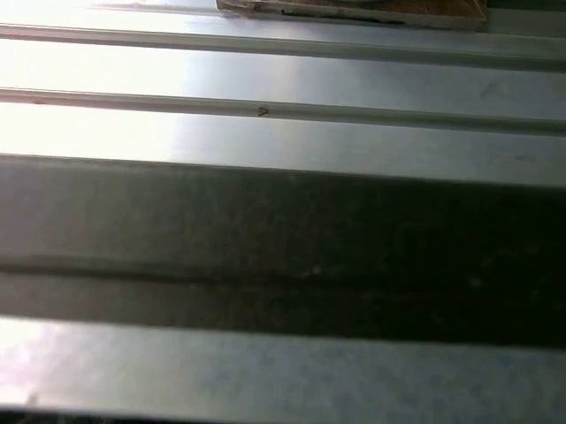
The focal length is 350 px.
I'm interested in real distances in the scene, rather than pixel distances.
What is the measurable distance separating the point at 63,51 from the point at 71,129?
5.0cm

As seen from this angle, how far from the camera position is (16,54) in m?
0.206

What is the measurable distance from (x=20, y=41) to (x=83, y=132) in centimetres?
7.2

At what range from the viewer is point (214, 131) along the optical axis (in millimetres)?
201

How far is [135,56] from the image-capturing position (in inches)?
8.14

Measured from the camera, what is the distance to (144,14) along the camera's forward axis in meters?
0.210

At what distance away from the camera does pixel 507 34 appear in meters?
0.209

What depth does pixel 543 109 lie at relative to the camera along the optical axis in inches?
8.01

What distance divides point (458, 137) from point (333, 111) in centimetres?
7.4

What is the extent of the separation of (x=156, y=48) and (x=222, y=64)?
4.1 cm

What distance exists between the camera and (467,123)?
0.206m

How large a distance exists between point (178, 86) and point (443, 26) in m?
0.161

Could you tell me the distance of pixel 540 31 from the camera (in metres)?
0.210

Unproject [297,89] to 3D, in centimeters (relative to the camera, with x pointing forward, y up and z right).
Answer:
(20.5, 7.4, 1.0)

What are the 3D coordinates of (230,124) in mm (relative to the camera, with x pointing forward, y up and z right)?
(203, 53, -29)

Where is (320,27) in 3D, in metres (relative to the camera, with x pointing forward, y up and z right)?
(0.209, 0.113, 0.024)

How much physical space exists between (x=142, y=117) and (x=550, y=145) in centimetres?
23.6

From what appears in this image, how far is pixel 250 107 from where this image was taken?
0.683 feet
